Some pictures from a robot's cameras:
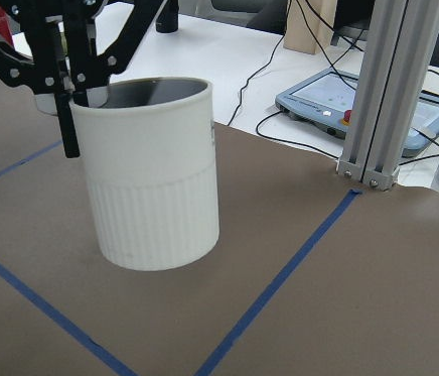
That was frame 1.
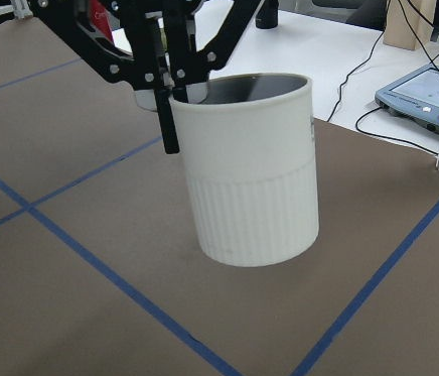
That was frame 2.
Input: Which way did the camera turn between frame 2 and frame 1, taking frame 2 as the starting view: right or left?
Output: right
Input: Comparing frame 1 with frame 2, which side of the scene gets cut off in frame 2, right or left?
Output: right
